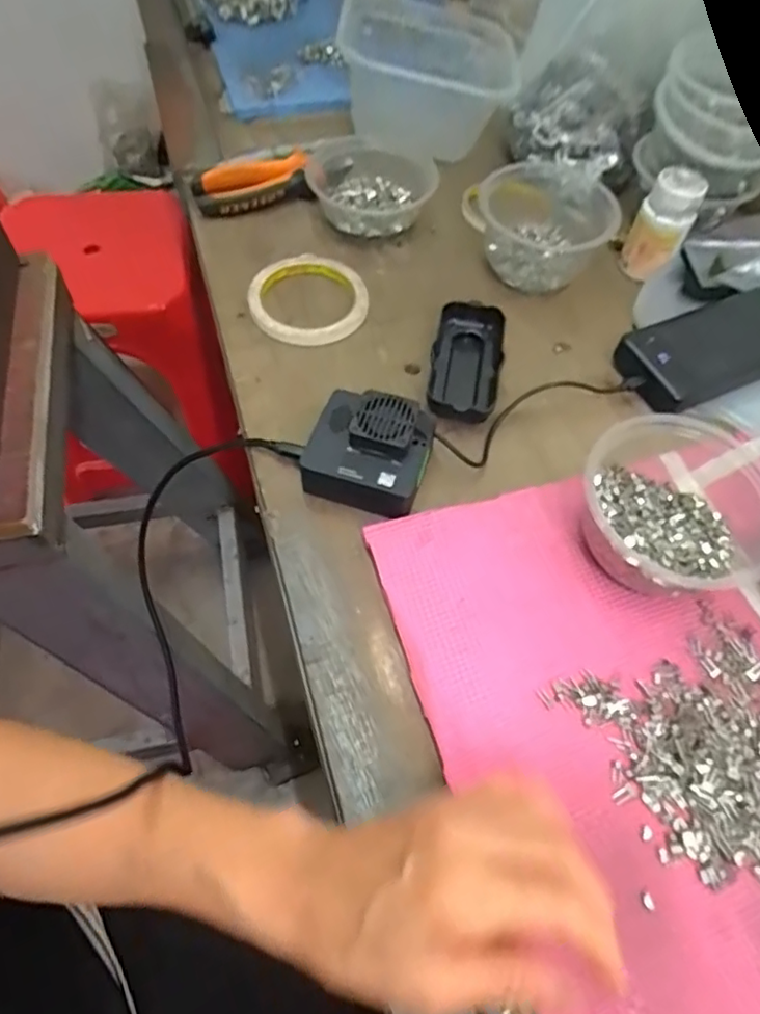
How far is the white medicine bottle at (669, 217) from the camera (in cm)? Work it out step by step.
Opposite edges: (692, 169), (631, 280)
True span ≈ 10.8 cm
Span in pixels = √((692 − 631)² + (280 − 169)²) = 127 px
Focal length ≈ 630 px
Depth = focal length × true span ÷ span in pixels = 630 × 10.8 ÷ 127 = 53.6 cm
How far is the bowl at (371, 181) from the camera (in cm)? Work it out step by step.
Opposite edges: (306, 181), (439, 181)
True span ≈ 12.5 cm
Span in pixels = 439 − 306 = 133 px
Depth = focal length × true span ÷ span in pixels = 630 × 12.5 ÷ 133 = 59.2 cm
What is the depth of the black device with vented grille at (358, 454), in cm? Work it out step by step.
Opposite edges: (310, 434), (426, 470)
True span ≈ 8.2 cm
Span in pixels = √((426 − 310)² + (470 − 434)²) = 121 px
Depth = focal length × true span ÷ span in pixels = 630 × 8.2 ÷ 121 = 42.7 cm
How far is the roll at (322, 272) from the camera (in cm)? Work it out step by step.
Opposite edges: (247, 300), (369, 300)
True span ≈ 10.2 cm
Span in pixels = 369 − 247 = 122 px
Depth = focal length × true span ÷ span in pixels = 630 × 10.2 ÷ 122 = 52.7 cm
